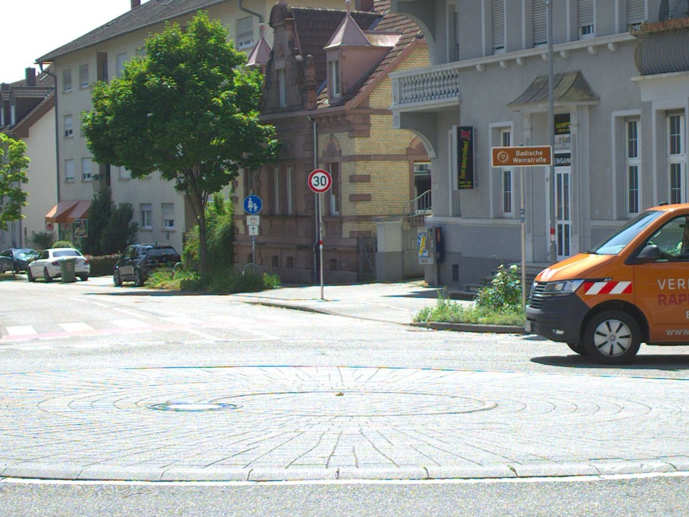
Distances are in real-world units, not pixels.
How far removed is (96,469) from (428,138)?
44.3m

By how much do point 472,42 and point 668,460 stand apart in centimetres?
3652

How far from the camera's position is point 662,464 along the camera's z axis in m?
9.96

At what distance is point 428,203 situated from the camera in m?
53.6

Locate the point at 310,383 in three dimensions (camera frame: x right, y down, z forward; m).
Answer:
(-0.32, 1.21, 16.43)

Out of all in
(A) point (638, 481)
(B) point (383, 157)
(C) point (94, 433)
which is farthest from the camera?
(B) point (383, 157)

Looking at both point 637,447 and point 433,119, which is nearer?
point 637,447

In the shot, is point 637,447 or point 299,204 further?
point 299,204

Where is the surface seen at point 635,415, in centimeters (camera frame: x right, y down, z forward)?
(235, 126, 1357)

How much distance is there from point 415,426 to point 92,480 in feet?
11.1

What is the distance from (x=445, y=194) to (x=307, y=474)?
37.9 metres

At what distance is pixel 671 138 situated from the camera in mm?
33727

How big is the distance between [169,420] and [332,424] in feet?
4.16

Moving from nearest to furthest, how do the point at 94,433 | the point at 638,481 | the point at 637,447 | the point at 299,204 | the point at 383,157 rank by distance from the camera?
the point at 638,481, the point at 637,447, the point at 94,433, the point at 383,157, the point at 299,204

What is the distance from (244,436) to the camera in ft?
38.2

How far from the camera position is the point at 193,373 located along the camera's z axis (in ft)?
58.5

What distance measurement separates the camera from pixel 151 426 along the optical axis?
1231 centimetres

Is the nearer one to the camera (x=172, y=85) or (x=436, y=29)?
(x=436, y=29)

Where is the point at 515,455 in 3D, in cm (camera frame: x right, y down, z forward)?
(104, 119, 1027)

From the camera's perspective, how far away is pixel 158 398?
1466cm

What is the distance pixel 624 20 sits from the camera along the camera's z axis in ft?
119

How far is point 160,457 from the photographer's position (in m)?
10.3

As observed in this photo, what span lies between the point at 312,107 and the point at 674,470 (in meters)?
47.5
